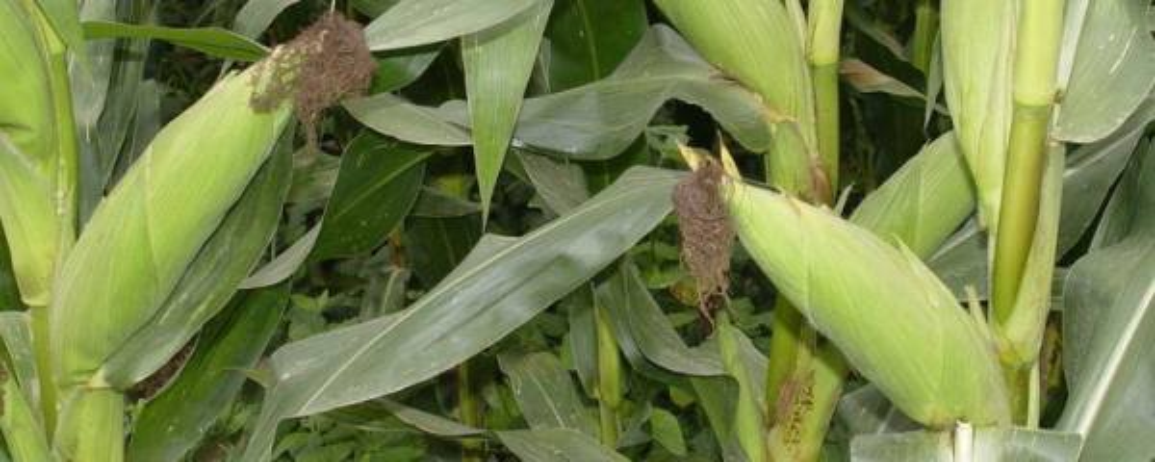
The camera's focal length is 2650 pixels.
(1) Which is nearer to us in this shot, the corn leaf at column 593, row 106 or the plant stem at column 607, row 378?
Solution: corn leaf
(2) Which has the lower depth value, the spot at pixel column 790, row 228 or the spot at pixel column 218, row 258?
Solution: spot at pixel column 790, row 228
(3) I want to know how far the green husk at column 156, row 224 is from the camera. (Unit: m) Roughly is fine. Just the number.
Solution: 1.6
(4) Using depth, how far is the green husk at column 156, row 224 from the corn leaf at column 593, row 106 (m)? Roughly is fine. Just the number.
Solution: 0.4
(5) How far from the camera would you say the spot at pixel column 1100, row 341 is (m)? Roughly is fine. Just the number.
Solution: 1.6
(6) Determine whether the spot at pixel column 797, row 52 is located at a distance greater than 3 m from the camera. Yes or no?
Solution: No.
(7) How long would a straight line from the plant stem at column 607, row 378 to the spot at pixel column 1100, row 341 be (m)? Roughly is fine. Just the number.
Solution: 0.6
